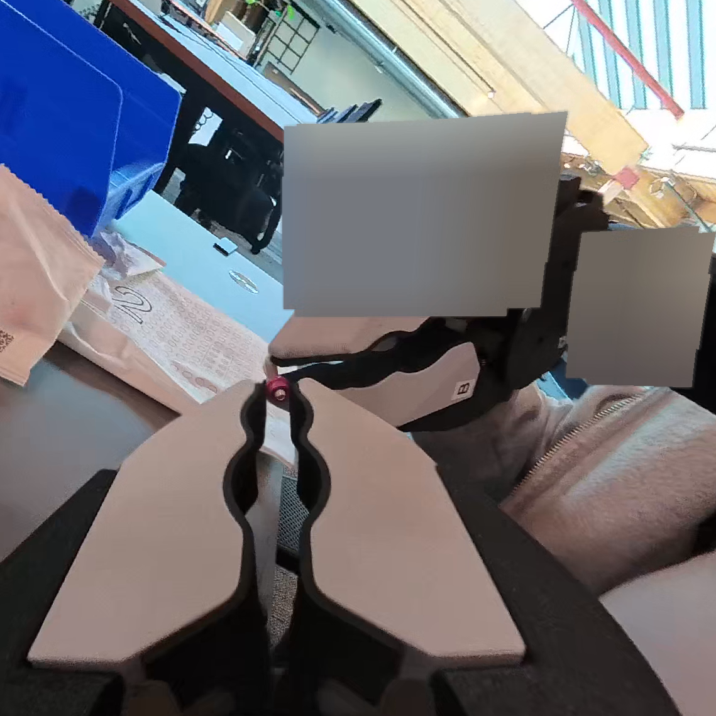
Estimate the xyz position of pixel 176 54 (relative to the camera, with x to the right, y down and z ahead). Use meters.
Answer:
(-0.503, -0.801, 1.412)

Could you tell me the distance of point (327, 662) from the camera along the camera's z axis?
0.228ft

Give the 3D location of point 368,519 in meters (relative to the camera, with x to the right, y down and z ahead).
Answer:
(0.001, 0.027, 0.082)

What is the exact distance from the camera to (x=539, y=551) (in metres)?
0.080

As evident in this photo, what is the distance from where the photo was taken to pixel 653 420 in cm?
33.4

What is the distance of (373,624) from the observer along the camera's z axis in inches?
2.53

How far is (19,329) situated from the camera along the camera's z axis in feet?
0.677

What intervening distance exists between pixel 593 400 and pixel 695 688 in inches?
8.06

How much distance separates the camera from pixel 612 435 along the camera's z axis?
349mm

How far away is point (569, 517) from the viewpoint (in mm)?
332

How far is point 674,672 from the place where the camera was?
0.750ft

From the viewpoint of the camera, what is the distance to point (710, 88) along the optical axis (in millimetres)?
5871

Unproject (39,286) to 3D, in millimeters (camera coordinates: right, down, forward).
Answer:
(-146, -32, 216)
